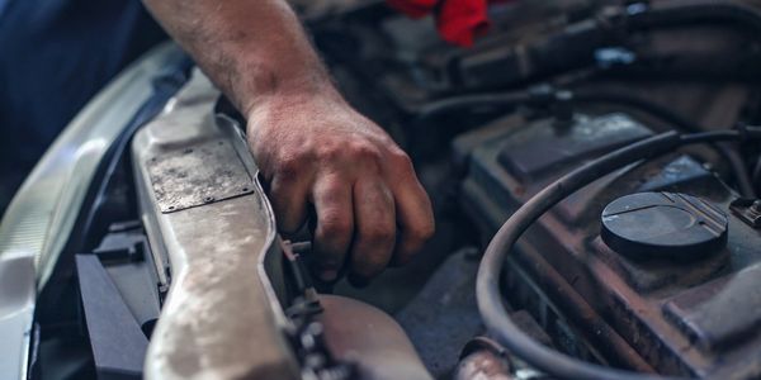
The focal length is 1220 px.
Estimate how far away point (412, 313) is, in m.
0.870
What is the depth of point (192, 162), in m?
0.796
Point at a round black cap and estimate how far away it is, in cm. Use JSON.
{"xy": [663, 226], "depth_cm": 69.0}
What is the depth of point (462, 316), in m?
0.855
